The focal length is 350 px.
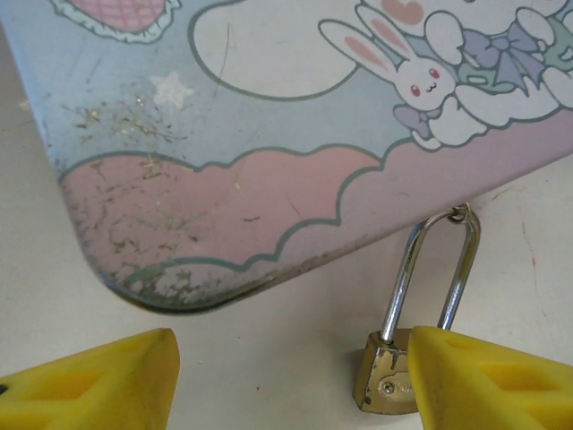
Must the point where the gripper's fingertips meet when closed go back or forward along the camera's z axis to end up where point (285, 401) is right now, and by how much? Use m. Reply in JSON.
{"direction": "forward", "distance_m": 0.026}

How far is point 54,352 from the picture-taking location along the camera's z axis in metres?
0.10

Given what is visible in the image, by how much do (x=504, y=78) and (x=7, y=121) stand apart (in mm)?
144

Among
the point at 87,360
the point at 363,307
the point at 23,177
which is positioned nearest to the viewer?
the point at 87,360

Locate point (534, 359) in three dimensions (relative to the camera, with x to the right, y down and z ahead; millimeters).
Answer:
(50, 29, 70)

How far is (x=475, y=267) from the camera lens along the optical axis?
152 mm

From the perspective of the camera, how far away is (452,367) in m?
0.07

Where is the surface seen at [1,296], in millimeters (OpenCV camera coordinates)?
(-86, 24, 105)

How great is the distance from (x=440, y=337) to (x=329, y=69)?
64 mm

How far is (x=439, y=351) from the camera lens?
7.5 cm

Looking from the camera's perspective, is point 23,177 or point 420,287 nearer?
point 23,177

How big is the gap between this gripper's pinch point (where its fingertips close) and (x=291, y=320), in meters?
0.03

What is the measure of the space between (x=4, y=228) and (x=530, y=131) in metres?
0.14

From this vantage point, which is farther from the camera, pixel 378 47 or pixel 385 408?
pixel 385 408

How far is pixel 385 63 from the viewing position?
6.7 centimetres

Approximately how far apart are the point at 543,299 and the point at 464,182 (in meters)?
0.13

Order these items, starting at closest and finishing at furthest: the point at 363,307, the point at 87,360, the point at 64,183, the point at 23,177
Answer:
the point at 64,183 < the point at 87,360 < the point at 23,177 < the point at 363,307

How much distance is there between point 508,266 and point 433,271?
40 millimetres

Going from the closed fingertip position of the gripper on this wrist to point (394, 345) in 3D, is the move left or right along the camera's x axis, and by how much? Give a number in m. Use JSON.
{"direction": "right", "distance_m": 0.034}

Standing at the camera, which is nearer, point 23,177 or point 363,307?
point 23,177

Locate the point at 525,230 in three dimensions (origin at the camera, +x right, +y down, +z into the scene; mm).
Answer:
(112, 8, 164)

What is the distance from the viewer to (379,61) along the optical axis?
6.6 cm

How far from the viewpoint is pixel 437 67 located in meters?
0.07

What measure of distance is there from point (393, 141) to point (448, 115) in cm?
1.5

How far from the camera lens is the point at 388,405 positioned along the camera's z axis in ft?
0.38

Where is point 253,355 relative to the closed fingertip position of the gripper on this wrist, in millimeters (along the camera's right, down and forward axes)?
(-13, 13, 27)

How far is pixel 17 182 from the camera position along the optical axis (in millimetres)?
112
